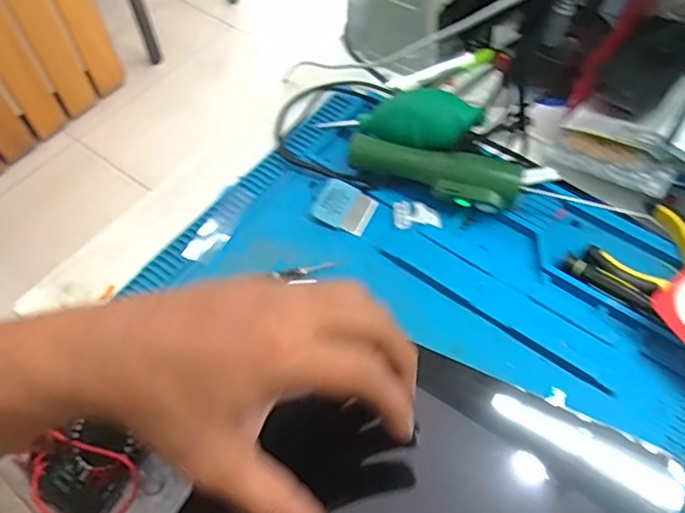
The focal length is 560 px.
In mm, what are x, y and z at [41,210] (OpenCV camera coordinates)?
(-845, -129, 1581)

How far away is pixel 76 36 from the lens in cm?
150.4

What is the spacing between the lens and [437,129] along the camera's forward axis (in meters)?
0.441

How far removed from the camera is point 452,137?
0.443m

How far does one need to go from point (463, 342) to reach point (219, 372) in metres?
0.206

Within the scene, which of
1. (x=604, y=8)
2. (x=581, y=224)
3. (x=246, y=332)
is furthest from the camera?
(x=604, y=8)

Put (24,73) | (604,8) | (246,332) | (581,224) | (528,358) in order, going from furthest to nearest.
(24,73), (604,8), (581,224), (528,358), (246,332)

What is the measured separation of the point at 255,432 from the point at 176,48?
167.5 cm

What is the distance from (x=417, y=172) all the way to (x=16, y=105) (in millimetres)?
1386

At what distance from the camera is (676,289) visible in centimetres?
38.7

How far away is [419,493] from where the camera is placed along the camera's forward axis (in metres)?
0.715

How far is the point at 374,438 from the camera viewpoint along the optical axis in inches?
17.20

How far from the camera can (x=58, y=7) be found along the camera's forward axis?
1.442 meters

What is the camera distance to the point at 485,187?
431 millimetres

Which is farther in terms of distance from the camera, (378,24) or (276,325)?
(378,24)

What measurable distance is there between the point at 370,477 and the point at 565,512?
336 millimetres

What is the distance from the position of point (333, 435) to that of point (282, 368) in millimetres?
204

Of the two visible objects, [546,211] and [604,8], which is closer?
[546,211]

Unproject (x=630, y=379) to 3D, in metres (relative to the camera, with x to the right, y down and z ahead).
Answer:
(0.195, 0.083, 0.382)

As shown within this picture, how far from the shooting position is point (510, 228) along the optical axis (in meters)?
0.449

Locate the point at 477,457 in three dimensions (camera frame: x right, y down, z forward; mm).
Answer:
(169, 252, 708)

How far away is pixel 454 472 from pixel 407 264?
395mm

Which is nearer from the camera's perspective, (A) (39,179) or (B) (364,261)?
(B) (364,261)
